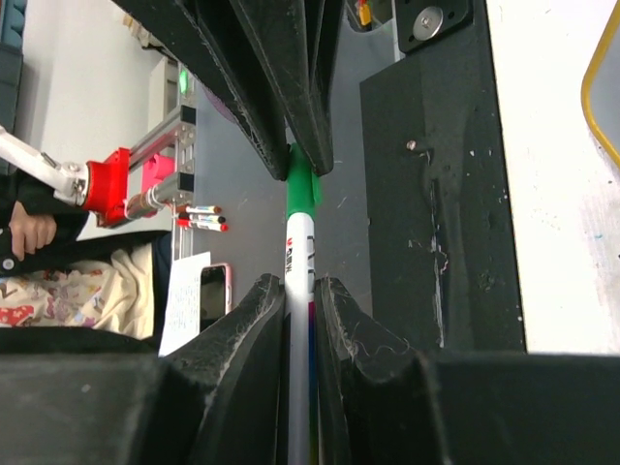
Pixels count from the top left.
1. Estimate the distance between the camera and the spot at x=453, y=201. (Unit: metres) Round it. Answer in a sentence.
The distance from the camera to the spot at x=453, y=201 is 0.34 meters.
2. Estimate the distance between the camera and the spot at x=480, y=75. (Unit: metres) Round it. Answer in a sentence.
The distance from the camera to the spot at x=480, y=75 is 0.33 meters.
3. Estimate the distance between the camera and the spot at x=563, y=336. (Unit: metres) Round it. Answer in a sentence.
The distance from the camera to the spot at x=563, y=336 is 0.27 meters.
